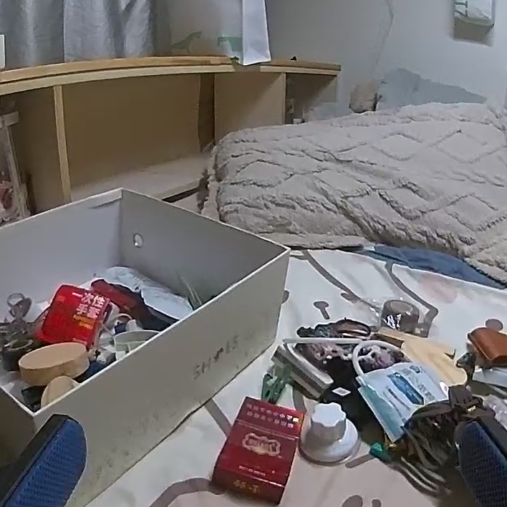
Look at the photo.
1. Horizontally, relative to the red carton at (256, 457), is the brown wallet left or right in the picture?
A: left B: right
B
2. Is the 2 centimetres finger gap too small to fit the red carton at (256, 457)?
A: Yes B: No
A
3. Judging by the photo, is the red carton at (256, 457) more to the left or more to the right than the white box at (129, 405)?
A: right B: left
A
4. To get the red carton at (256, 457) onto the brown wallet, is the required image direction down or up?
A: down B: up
B
